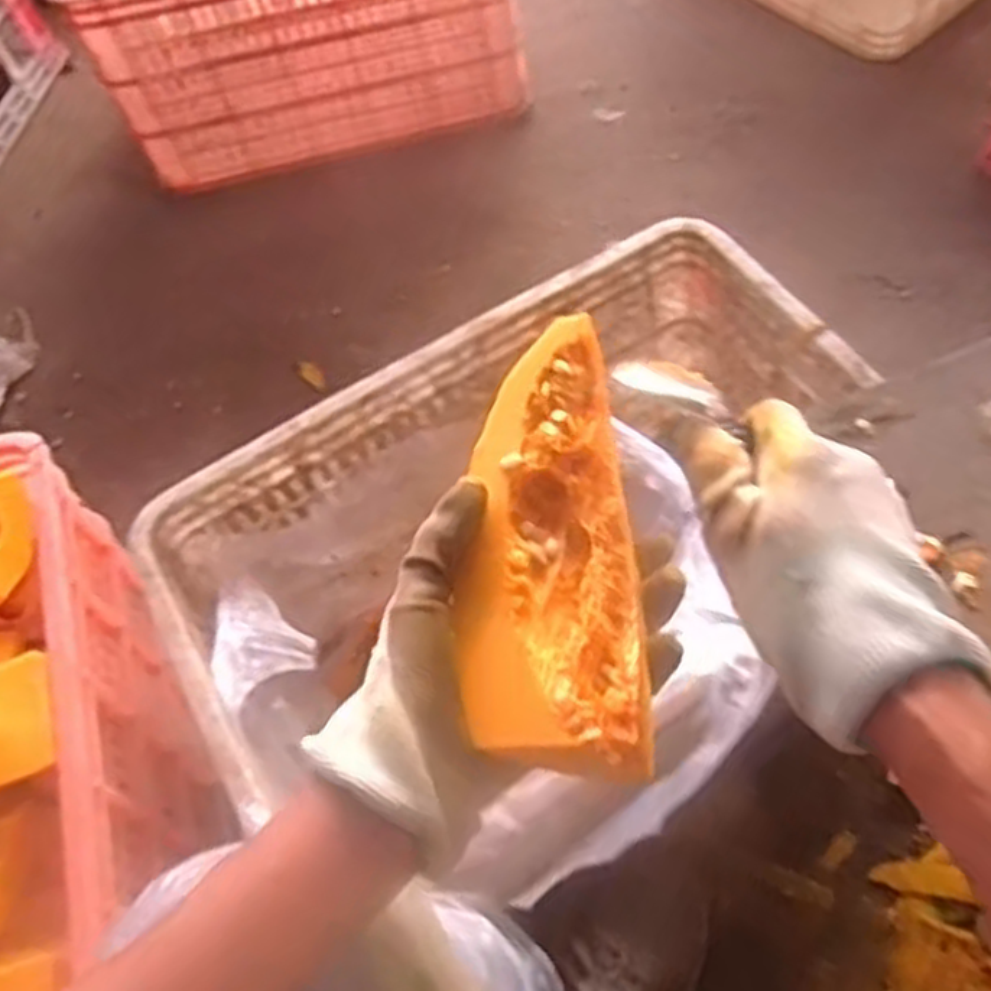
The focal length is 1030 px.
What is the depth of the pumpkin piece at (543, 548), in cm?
45.7
